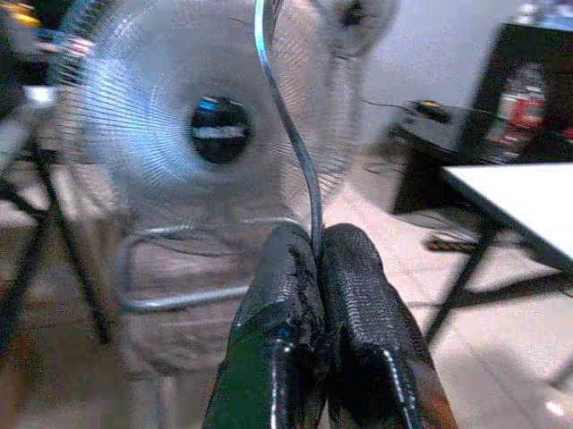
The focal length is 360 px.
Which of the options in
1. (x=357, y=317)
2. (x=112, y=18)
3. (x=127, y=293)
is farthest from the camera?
(x=127, y=293)

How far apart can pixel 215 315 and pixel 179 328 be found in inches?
2.46

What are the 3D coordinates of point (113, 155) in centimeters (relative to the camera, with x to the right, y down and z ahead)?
(-24.6, -8.0, 50.9)

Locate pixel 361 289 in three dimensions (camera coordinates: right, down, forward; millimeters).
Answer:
(14, 14, 67)

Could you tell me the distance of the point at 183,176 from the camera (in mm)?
527

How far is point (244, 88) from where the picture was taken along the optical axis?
49.3 cm

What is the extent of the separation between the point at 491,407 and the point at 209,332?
2.501 ft

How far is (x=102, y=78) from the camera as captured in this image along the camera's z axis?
474mm

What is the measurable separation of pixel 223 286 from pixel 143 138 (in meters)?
0.302

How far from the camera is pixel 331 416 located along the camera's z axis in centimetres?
6.8

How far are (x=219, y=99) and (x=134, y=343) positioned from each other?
0.417m

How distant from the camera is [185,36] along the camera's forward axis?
467mm

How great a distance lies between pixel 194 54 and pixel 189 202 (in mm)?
219

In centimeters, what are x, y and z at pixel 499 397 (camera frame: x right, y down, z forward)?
(54.3, 47.5, 93.5)

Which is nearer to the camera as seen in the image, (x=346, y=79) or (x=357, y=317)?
(x=357, y=317)

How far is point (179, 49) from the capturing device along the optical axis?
1.540 ft

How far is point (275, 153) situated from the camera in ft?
1.766

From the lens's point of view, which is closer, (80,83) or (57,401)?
(80,83)

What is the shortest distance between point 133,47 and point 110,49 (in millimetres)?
31

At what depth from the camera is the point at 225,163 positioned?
52.1 centimetres

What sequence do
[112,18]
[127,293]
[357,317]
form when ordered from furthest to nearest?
[127,293], [112,18], [357,317]

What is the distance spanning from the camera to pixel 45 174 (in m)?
0.820
